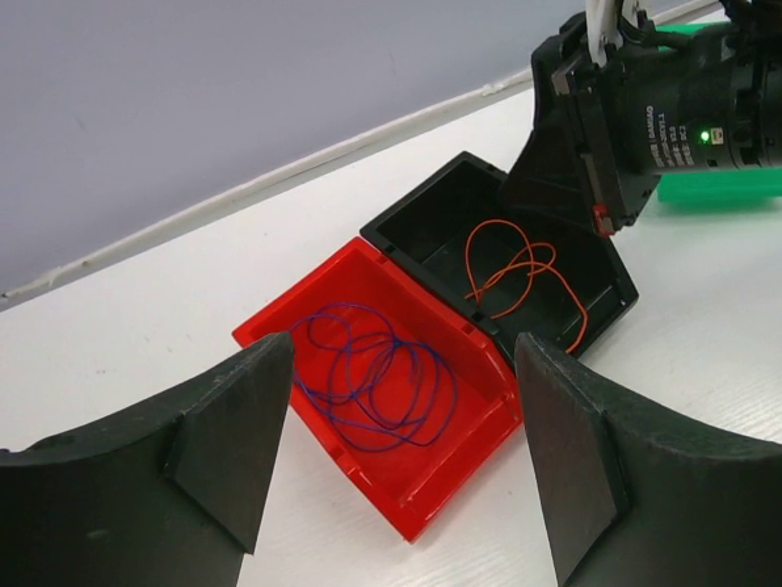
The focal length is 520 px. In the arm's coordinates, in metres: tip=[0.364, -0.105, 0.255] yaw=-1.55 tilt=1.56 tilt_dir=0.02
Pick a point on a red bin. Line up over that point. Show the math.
Red bin: pixel (453, 477)
Going straight down, the gripper lands at: (478, 534)
Error right in the image ~ -0.011 m
Error up in the image ~ 0.026 m
Image right, in the arm's axes = (cos(yaw), sin(yaw)) = (cos(-1.55), sin(-1.55)) = (0.021, -1.000)
Image up, in the arm's axes = (-sin(yaw), cos(yaw)) = (1.000, 0.021)
Move = error right * image right + error up * image up = -0.011 * (0.021, -1.000) + 0.026 * (1.000, 0.021) = (0.026, 0.012) m
New position = tip + move = (0.364, -0.105) + (0.026, 0.012) = (0.390, -0.093) m
Distance to move = sqrt(0.026**2 + 0.012**2) = 0.029 m
Already lined up (within 0.02 m)? 0.029 >= 0.02, so no
